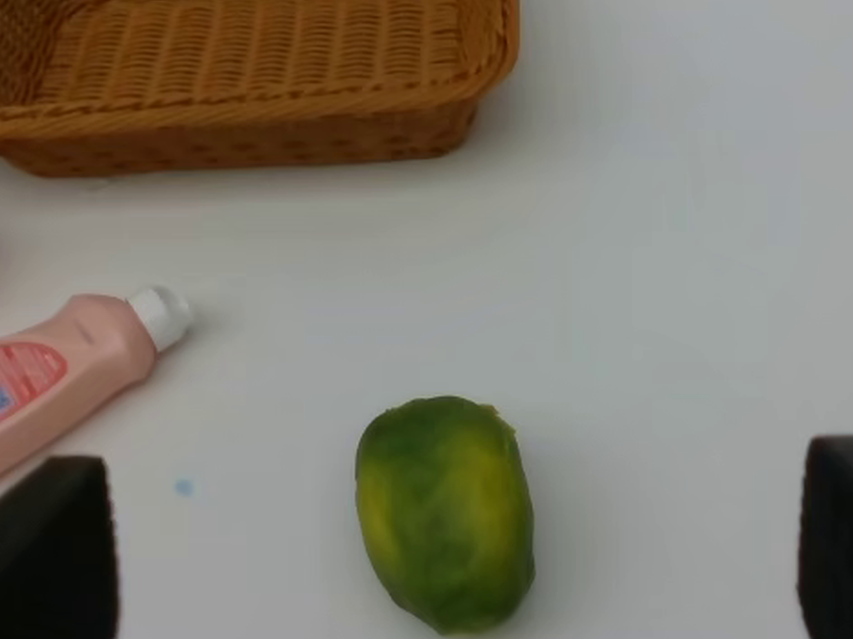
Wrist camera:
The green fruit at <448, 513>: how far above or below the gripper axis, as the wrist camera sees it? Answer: 14.9 centimetres down.
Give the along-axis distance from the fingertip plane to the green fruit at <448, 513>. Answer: Roughly 19.4 centimetres.
